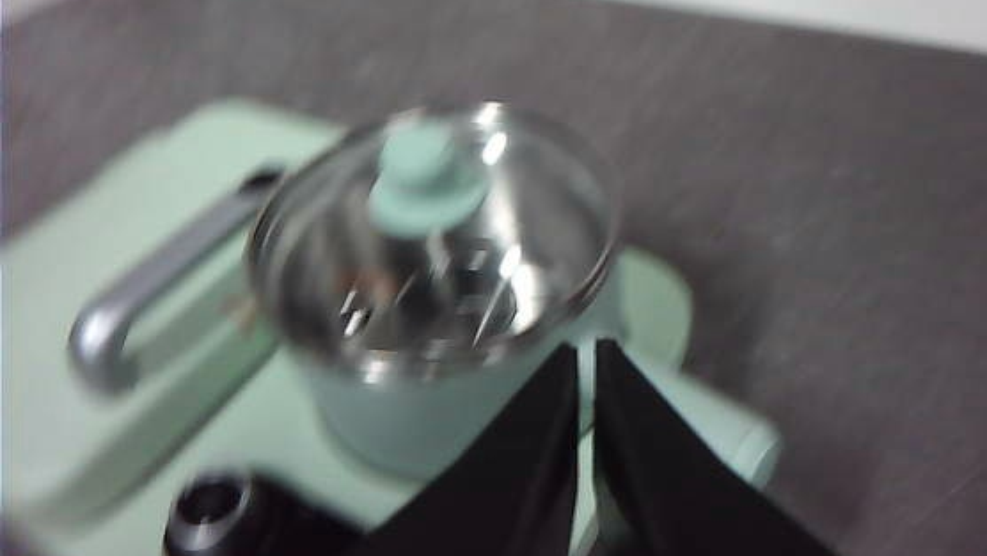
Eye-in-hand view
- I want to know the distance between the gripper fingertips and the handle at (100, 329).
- 29.8 centimeters.
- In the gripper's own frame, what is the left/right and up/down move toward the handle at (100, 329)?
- Left: 20.3 centimeters, down: 11.0 centimeters.
